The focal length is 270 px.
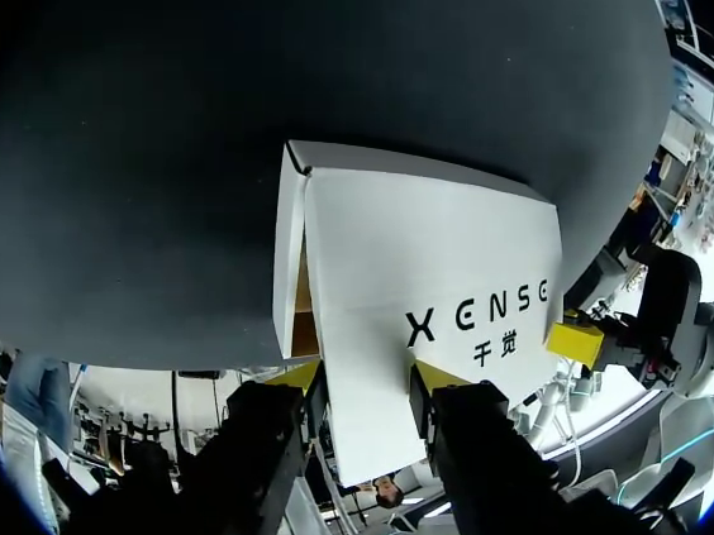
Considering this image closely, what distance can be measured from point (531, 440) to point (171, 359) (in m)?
1.477

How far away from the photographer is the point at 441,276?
0.118 meters

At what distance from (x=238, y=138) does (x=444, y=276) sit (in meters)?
0.118

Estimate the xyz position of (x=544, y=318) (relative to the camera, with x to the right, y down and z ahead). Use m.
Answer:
(0.150, 0.041, 0.173)

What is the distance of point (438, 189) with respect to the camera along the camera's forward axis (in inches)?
4.51

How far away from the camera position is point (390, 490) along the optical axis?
141.5cm

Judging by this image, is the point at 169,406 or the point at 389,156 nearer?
the point at 389,156

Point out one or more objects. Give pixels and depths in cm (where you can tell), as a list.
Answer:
- lid [429,275]: 11.5 cm
- box [301,313]

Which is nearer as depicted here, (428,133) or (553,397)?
(428,133)

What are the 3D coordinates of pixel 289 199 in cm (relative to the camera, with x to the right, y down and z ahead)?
(-2.9, -2.9, 10.8)

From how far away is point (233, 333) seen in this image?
0.673 feet

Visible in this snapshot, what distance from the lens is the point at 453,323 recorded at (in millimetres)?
124

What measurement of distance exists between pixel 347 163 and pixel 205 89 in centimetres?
7.6

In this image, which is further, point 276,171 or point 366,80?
point 276,171

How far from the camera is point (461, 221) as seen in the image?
12.2 cm

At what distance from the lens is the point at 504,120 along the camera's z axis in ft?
0.468

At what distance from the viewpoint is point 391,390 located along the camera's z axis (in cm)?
11.0

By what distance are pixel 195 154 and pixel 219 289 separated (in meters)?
0.096
